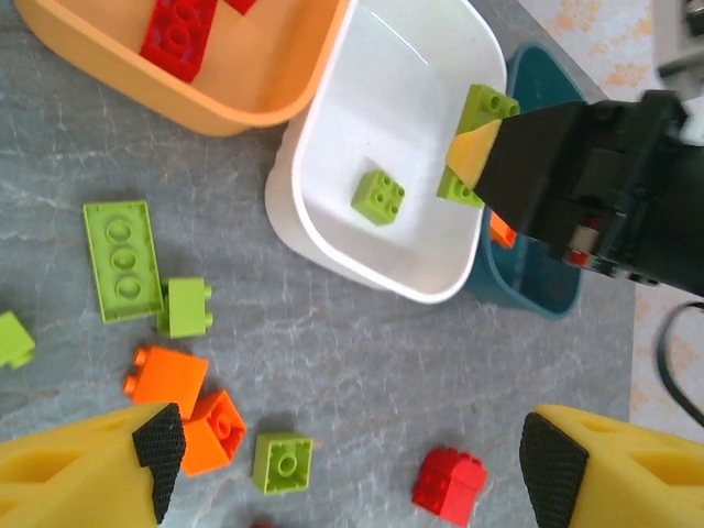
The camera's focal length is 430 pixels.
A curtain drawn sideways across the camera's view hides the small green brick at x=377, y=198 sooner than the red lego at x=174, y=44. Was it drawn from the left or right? Right
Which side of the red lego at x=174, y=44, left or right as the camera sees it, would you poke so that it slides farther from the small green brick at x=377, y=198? Right
